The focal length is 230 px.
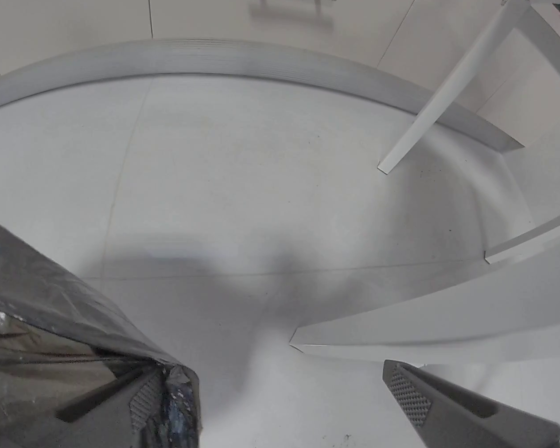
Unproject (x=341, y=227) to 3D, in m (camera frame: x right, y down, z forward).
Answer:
(0.097, 0.004, 0.356)

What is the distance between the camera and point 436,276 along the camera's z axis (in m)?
0.361

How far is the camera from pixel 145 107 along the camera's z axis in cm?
38.8

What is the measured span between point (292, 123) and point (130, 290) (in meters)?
0.405

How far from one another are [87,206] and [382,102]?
714 millimetres

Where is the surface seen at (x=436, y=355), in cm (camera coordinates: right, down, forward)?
(6.5, 5.2, 7.3)

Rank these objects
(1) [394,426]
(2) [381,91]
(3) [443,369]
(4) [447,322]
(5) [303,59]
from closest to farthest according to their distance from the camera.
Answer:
1. (4) [447,322]
2. (1) [394,426]
3. (3) [443,369]
4. (5) [303,59]
5. (2) [381,91]

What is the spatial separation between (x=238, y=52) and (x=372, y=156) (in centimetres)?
35.6

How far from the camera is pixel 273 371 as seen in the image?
0.785 feet

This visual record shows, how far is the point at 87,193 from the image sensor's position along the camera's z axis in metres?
0.284

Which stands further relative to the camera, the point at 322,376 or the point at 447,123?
the point at 447,123

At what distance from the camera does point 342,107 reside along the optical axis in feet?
1.701

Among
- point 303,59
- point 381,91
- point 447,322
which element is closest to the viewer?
point 447,322

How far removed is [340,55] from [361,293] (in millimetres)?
457

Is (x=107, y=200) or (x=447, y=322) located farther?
(x=107, y=200)

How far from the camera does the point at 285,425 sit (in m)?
0.210

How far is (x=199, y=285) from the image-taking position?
10.52 inches

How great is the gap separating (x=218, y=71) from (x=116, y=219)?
0.400m

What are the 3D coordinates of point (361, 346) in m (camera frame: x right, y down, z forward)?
(0.048, 0.070, 0.118)

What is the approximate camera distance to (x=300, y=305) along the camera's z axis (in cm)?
28.5

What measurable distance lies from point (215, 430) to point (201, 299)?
0.159 metres

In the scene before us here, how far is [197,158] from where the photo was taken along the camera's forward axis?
13.94 inches

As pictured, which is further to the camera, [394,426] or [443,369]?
[443,369]
